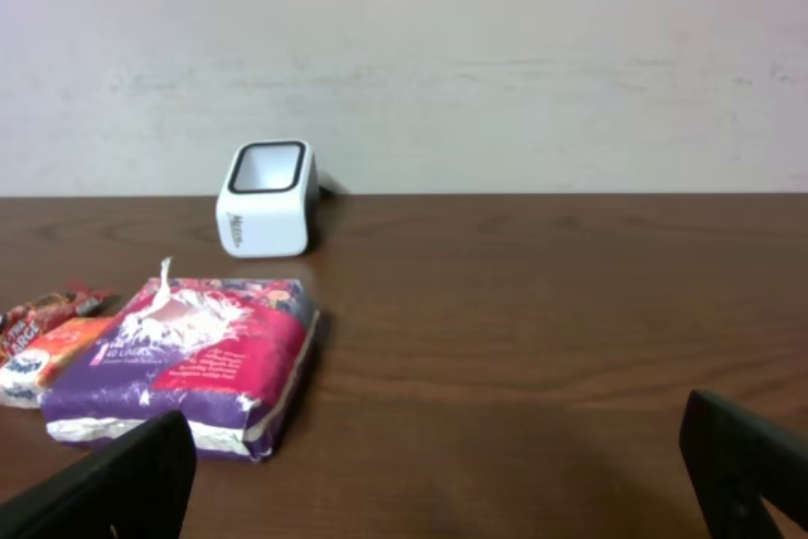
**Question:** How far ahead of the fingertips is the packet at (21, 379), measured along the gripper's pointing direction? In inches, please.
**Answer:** 7.1 in

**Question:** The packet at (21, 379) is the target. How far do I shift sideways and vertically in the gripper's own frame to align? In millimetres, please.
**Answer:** 264 mm left / 125 mm down

